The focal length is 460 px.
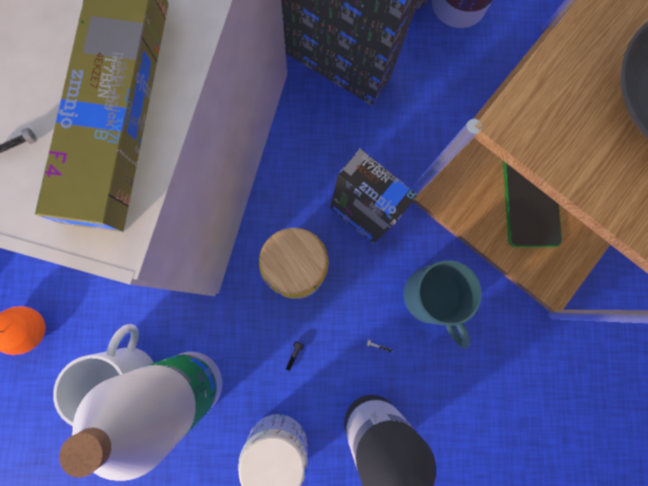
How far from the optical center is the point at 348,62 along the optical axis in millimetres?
628

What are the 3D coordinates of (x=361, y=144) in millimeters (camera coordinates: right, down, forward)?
(57, -147, 695)

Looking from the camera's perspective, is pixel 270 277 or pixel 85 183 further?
pixel 270 277

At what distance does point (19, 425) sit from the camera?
0.622 metres

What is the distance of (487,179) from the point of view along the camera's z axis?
0.677 metres

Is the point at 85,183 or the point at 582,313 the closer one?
the point at 85,183

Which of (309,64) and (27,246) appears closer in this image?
(27,246)

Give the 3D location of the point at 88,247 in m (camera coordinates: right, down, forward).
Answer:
(-0.174, 0.003, 0.343)

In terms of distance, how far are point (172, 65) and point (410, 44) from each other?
46.8 centimetres

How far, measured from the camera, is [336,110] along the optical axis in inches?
27.58

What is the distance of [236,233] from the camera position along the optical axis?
0.662m

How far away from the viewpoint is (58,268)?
2.141 ft

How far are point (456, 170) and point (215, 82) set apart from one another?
0.405 meters

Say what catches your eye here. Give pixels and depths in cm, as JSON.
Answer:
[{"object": "bolt", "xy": [19, 140], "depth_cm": 34.4}, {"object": "bottle", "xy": [140, 417], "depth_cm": 38.0}, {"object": "jar", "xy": [294, 262], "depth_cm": 53.0}]

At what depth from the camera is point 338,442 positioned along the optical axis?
634 millimetres

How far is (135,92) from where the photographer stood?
1.088 ft

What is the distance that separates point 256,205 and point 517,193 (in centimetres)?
37.7

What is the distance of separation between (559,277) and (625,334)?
12.9 cm
